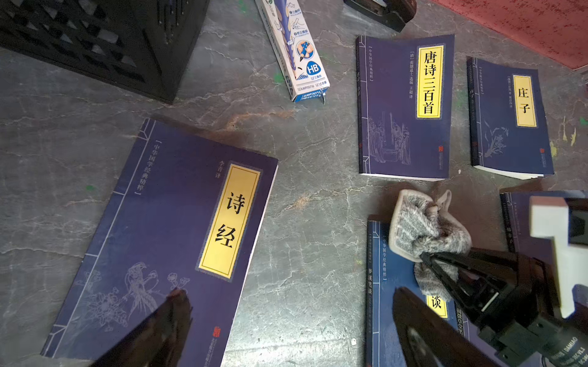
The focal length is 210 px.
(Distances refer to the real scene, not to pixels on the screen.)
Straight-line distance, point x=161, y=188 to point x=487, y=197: 46.7 centimetres.
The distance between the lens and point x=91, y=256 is 16.4 centimetres.
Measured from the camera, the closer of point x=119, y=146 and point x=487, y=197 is point x=119, y=146.
